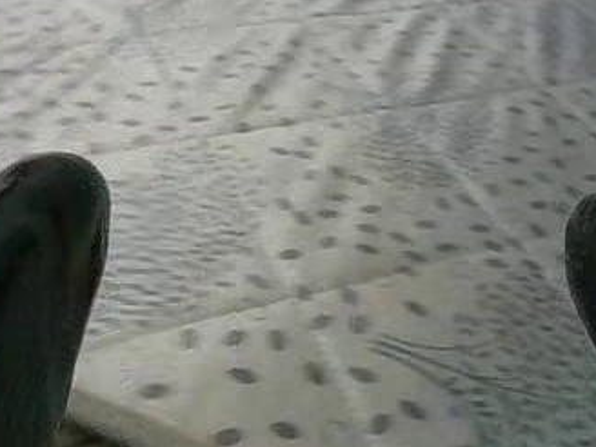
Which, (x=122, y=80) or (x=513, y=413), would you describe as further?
(x=122, y=80)

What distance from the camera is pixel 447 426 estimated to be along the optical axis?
0.237 m

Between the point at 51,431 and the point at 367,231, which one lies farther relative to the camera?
the point at 367,231

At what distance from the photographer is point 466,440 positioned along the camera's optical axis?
0.767 feet

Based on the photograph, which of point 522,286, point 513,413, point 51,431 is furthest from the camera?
point 522,286

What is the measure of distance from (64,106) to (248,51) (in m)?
0.106

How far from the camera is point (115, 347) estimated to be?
0.246 meters

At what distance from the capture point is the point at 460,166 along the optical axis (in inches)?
13.32

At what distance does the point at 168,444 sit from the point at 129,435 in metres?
0.012

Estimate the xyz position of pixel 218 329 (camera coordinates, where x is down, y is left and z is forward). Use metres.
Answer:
(0.036, 0.027, 0.255)

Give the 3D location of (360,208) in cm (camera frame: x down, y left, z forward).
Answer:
(-0.7, -2.6, 31.0)

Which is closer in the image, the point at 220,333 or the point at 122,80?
the point at 220,333

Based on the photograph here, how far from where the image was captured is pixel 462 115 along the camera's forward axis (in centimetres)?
37.2

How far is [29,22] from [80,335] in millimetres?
351

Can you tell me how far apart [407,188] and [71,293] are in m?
0.247

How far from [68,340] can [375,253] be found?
21.0cm

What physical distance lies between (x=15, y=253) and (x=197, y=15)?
1.227 feet

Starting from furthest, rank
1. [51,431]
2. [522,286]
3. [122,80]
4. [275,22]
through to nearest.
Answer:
[275,22], [122,80], [522,286], [51,431]

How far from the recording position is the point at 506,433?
0.777 feet

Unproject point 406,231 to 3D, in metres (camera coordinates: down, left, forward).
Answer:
(0.003, -0.044, 0.302)

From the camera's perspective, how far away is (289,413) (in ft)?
0.770

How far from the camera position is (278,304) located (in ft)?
0.876

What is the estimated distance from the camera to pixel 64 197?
0.292ft
